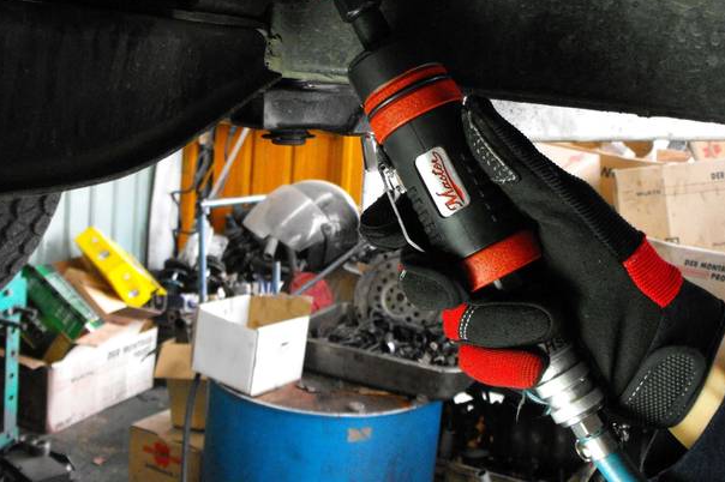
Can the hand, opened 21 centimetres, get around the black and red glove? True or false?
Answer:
true
